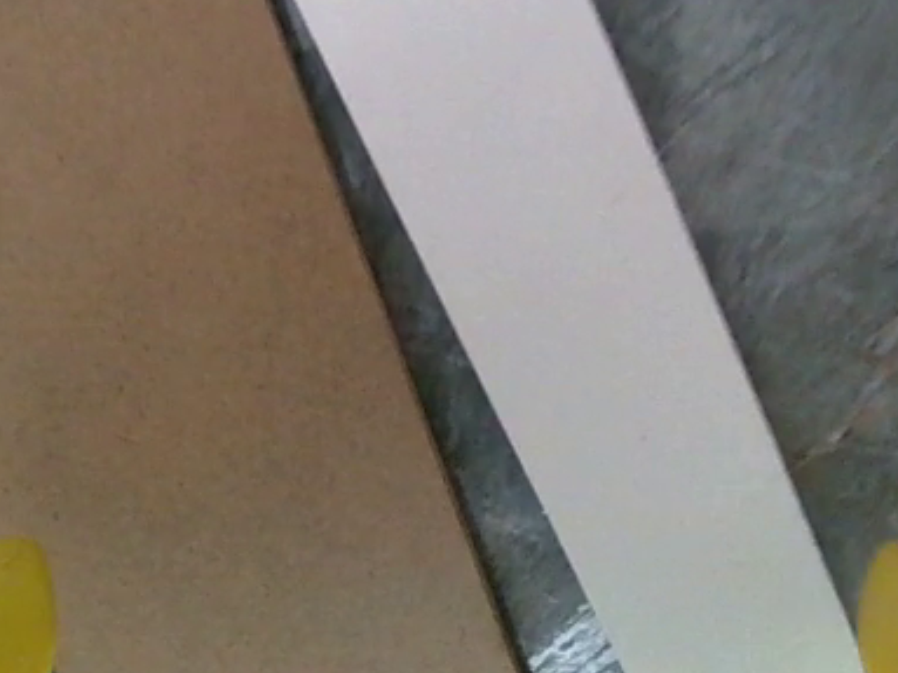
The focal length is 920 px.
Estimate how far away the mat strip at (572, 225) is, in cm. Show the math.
Real size ~ 2.6 cm
Edge pixels: (437, 291), (666, 181)
Size in pixels = sqrt((666 - 437)**2 + (291 - 181)**2) = 254 px
Depth = focal length * real size / size in pixels = 920 * 2.6 / 254 = 9.4 cm
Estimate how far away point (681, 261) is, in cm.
9.3
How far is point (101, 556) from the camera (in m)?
0.104
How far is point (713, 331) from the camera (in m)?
0.094
